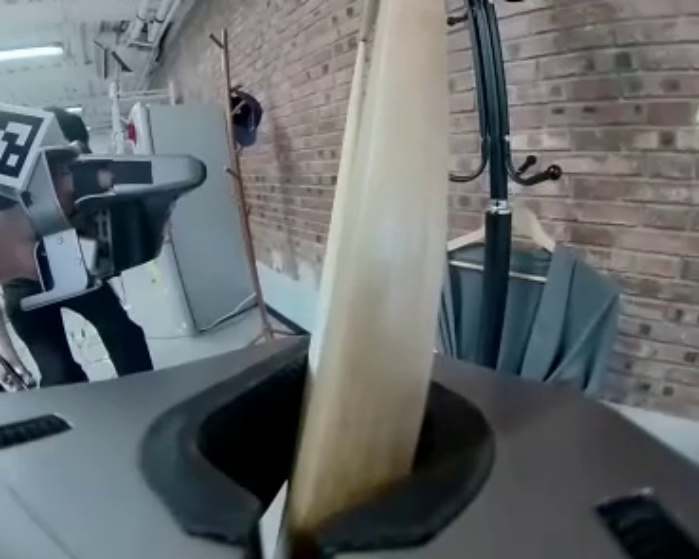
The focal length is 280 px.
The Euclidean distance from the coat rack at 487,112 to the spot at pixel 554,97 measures 31 cm.
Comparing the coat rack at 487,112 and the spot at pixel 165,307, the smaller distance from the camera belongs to the coat rack at 487,112.
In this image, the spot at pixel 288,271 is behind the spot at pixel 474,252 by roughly 113 cm.
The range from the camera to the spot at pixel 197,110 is 144 cm.
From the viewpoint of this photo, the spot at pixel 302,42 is 96 cm away.
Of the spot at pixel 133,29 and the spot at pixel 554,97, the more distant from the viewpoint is the spot at pixel 133,29.
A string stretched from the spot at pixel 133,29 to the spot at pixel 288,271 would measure 280 cm.
